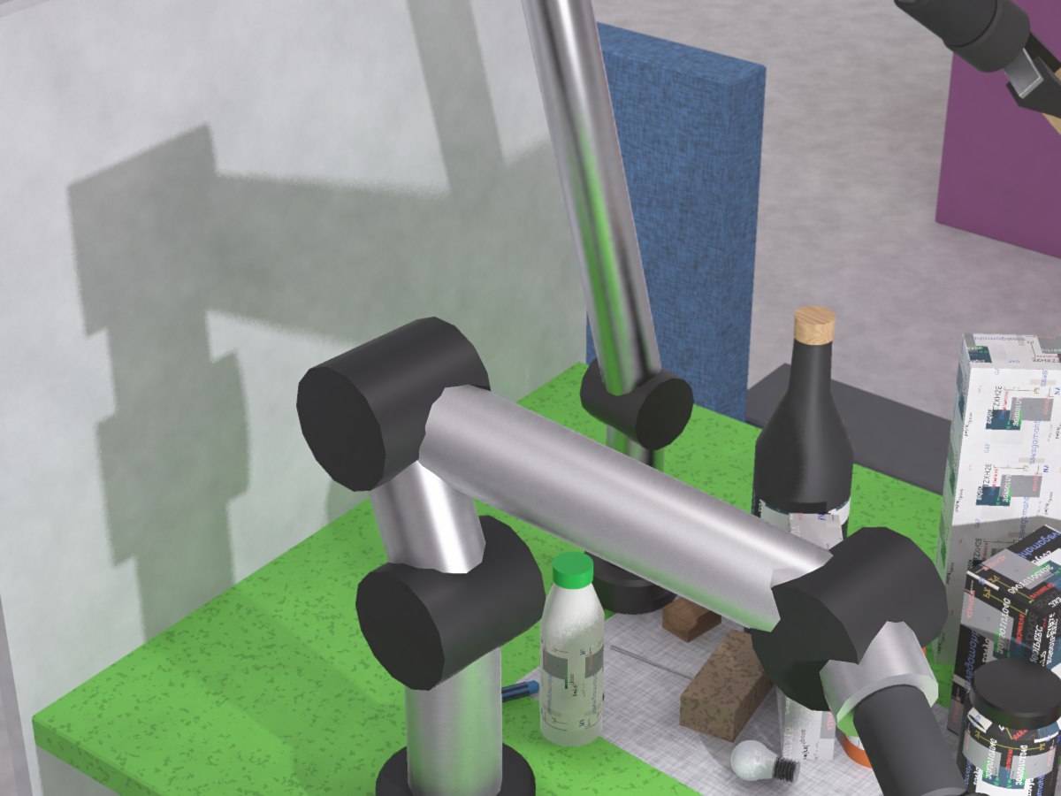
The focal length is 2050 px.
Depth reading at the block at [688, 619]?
1.66 metres
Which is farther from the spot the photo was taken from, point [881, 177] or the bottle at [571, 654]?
Point [881, 177]
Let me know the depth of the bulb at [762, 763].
1.51 metres
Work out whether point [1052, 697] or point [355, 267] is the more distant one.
Point [355, 267]
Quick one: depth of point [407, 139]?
1.74 metres
